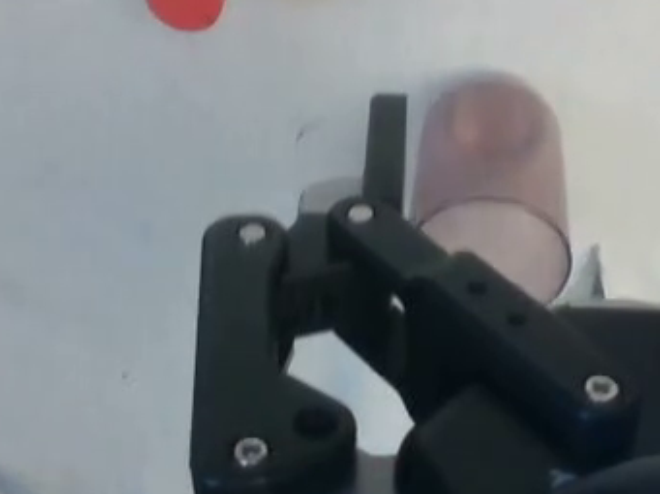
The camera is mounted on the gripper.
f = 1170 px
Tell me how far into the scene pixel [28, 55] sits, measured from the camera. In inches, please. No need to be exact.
22 inches.
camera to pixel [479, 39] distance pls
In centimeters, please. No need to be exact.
52 centimeters.
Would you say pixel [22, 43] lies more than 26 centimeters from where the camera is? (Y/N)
Y.
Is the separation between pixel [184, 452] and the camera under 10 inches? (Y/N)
N.
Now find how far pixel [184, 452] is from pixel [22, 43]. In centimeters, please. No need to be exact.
29 centimeters.
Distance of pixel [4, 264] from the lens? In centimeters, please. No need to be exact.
64 centimeters.
